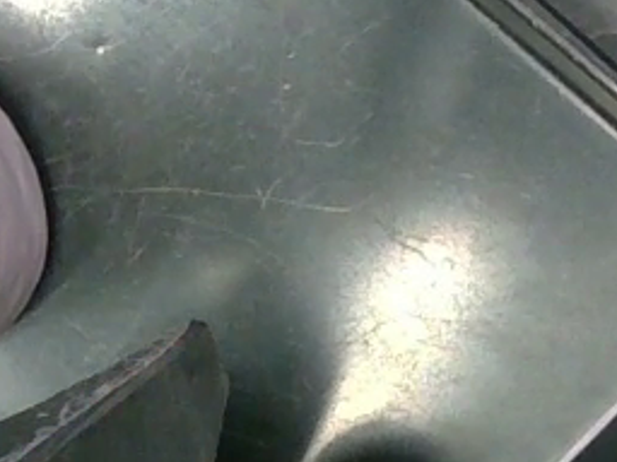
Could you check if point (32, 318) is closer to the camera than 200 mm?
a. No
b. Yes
a
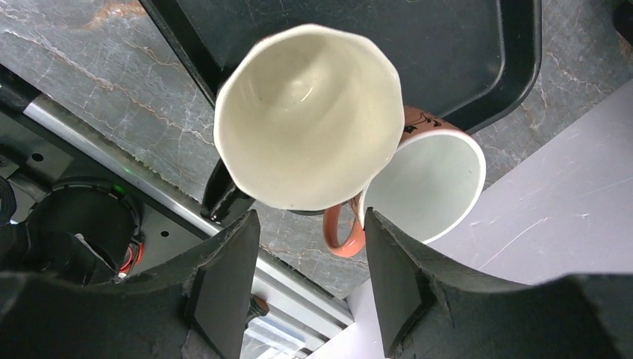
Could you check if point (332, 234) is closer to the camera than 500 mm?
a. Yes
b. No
a
